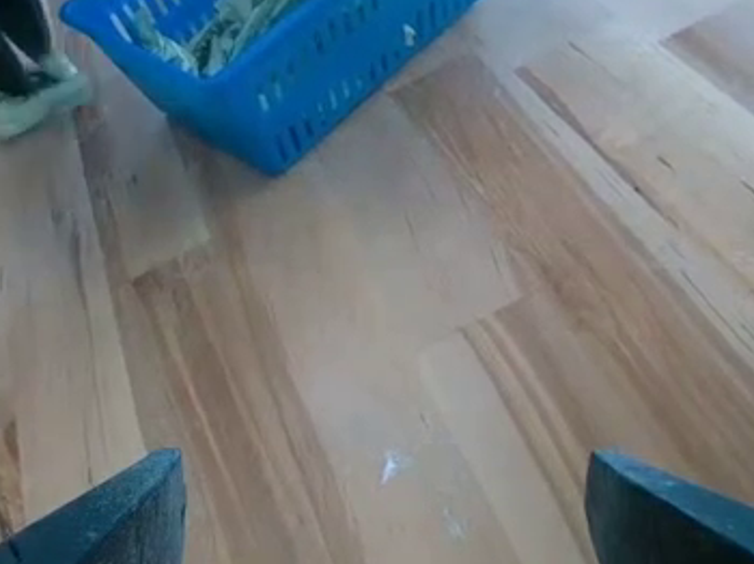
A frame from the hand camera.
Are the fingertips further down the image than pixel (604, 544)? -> No.
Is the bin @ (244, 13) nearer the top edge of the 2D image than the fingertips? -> Yes.
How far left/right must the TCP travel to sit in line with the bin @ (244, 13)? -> 47 millimeters to the left.
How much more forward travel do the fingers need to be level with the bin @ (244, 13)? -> 218 millimeters.
